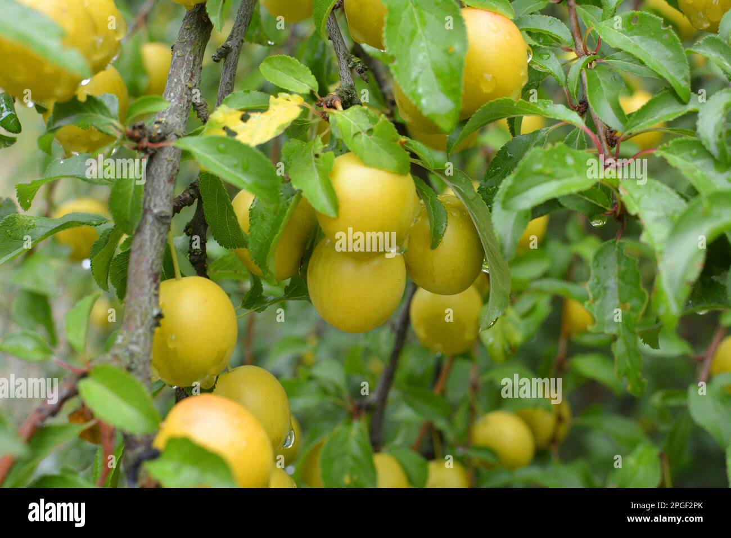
Prompt: Estimate, in the real 3D scene, the distance from the thick tree branch at [160, 200] to the green leaf at [487, 245]. In inches, please.
Response: ~4 inches

Prompt: How far does the camera sit from the thick tree branch at [160, 200]? In inches, please.
Response: ~12 inches

Prompt: Which one is more distant from the lens: the ripe yellow plum at [221, 436] or the yellowing leaf at [256, 120]?
Response: the yellowing leaf

